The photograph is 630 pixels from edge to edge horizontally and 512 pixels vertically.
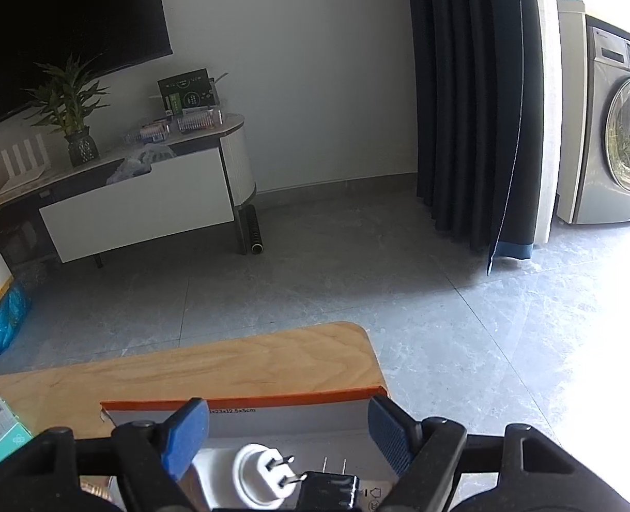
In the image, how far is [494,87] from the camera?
906 millimetres

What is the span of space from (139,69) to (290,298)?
3.343 feet

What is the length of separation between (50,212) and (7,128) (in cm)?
63.6

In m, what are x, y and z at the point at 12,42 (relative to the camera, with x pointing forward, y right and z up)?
(0.938, -1.089, 0.871)

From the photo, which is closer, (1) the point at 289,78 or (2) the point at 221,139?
(2) the point at 221,139

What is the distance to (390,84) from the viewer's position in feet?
4.693

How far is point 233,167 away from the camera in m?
1.151

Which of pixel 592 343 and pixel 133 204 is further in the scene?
pixel 133 204

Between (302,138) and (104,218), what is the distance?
825mm

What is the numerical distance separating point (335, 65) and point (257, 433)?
1.410m

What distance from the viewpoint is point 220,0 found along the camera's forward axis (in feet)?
3.783

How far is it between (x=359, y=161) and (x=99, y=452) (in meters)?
1.609

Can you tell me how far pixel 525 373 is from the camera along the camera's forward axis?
0.751 metres

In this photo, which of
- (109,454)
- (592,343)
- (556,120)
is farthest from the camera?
(556,120)

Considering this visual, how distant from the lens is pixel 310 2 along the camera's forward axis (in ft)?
3.997

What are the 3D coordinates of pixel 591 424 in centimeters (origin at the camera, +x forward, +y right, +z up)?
(60.2, 59.8, -32.4)

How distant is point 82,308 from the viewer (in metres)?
1.144

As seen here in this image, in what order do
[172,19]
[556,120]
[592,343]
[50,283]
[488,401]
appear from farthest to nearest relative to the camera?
[50,283]
[172,19]
[556,120]
[592,343]
[488,401]

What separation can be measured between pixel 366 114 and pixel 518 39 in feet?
2.633

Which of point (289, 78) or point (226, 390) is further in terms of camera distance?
point (289, 78)

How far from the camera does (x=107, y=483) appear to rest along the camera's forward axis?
0.787ft

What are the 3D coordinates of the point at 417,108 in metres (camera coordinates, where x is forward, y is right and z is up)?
(1.335, 0.385, 0.558)

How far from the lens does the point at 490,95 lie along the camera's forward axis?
3.029ft
